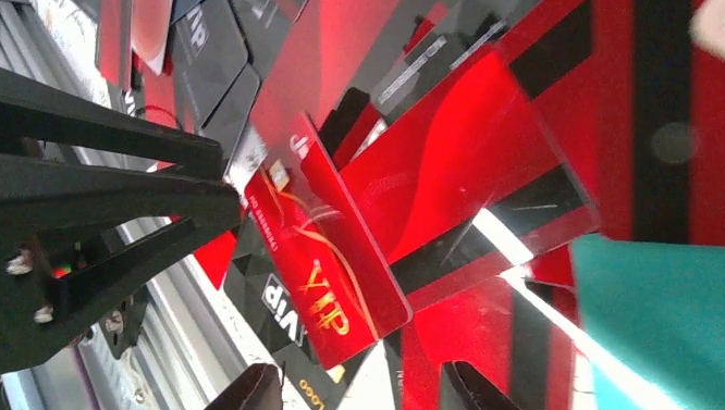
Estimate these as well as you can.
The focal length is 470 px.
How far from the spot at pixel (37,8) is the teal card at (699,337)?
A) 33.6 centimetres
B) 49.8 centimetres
B

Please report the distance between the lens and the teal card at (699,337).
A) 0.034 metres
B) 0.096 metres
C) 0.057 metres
B

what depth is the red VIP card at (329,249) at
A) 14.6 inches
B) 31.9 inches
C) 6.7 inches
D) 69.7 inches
C

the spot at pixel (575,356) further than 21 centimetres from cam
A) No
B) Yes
A

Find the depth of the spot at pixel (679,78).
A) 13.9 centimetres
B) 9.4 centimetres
B

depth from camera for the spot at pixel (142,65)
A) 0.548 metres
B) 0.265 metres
B

